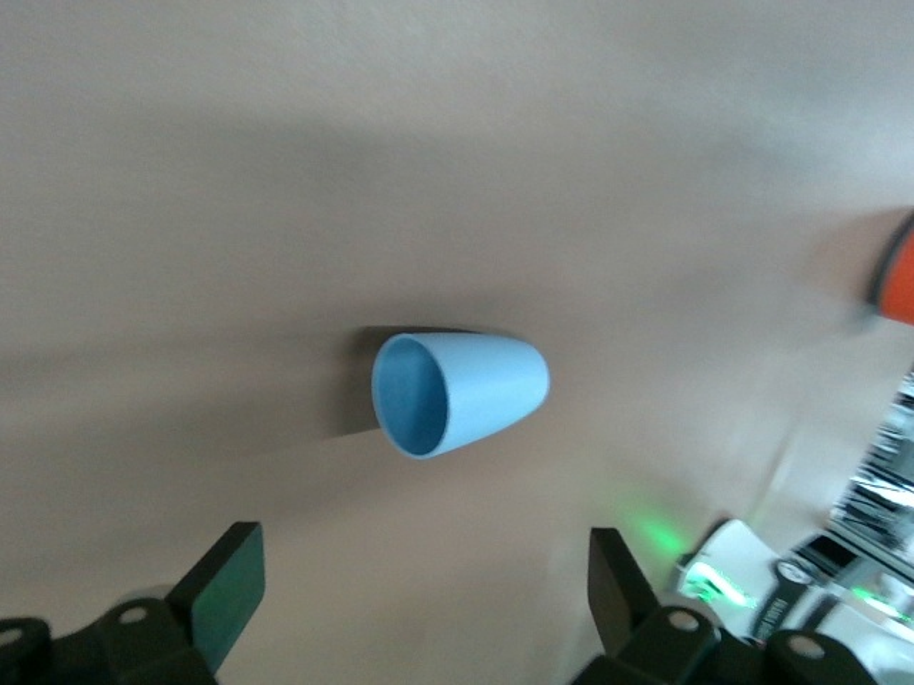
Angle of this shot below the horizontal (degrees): 46
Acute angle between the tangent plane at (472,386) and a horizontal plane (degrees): 34
